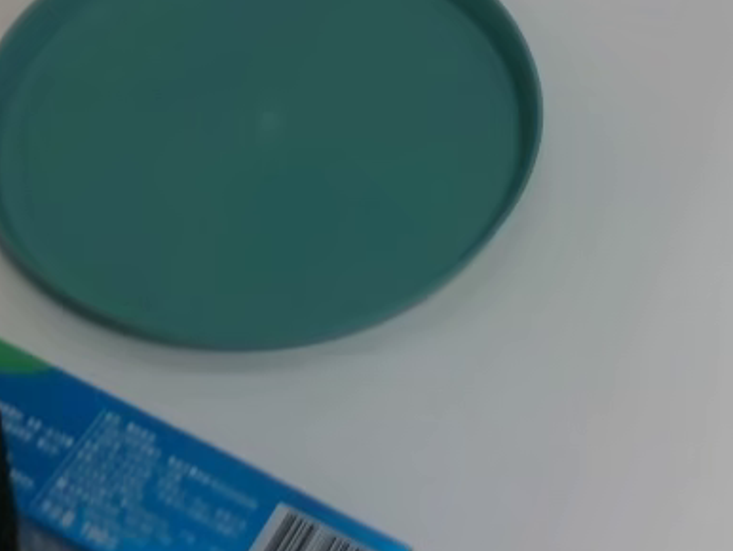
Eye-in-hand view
depth to point (570, 133) (cm): 48
depth to point (401, 0) (cm): 52
depth to point (325, 280) (cm): 44
depth to point (390, 521) (cm): 39
depth to point (266, 293) (cm): 44
depth to point (187, 299) (cm): 44
point (209, 25) distance from viewpoint (cm): 51
